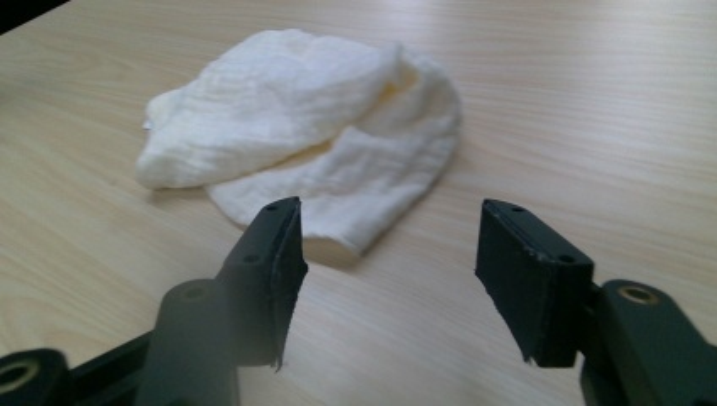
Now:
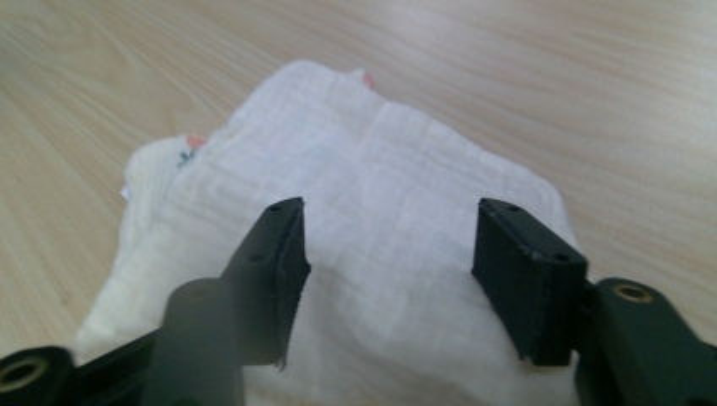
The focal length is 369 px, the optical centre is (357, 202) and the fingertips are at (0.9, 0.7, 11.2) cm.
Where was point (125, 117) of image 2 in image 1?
[136, 93]
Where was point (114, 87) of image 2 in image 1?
[125, 80]
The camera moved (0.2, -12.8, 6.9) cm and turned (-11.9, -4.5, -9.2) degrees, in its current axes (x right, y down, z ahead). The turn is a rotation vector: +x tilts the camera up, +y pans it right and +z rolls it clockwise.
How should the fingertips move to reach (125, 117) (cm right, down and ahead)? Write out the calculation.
Match in image 1: (136, 93)
Lens distortion: small
Without the rotation = (136, 93) rotated by (11.9, 4.5, 9.2) degrees = (182, -25)
Disparity in y = -25 - 117 = -142 px
Pixels from centre = -25 - 202 = -227 px
Depth = (focal length × move down - pixels from centre × move ahead) / disparity = (369 × (-12.8) - (-227) × 6.9) / (-142) = (-4723.2 - (-1566.3)) / (-142) = -3156.9 / (-142) = 22.2 cm
Right of the camera ≈ -14.1 cm
Down from the camera ≈ -5.2 cm
From the fingertips = (right, down, depth) - fingertips = (-14.1, -5.2, 22.2) - (0.9, 0.7, 11.2) = (-15.0, -5.9, 11.0) cm
Would closing now pinch that exact spot? no
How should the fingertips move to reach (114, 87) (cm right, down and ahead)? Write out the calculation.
Match in image 1: (125, 80)
Lens distortion: small
Without the rotation = (125, 80) rotated by (11.9, 4.5, 9.2) degrees = (171, -42)
Disparity in y = -42 - 87 = -129 px
Pixels from centre = -42 - 202 = -244 px
Depth = (focal length × move down - pixels from centre × move ahead) / disparity = (369 × (-12.8) - (-244) × 6.9) / (-129) = (-4723.2 - (-1683.6)) / (-129) = -3039.6 / (-129) = 23.6 cm
Right of the camera ≈ -15.8 cm
Down from the camera ≈ -7.5 cm
From the fingertips = (right, down, depth) - fingertips = (-15.8, -7.5, 23.6) - (0.9, 0.7, 11.2) = (-16.7, -8.2, 12.4) cm
Would closing now pinch that exact spot? no
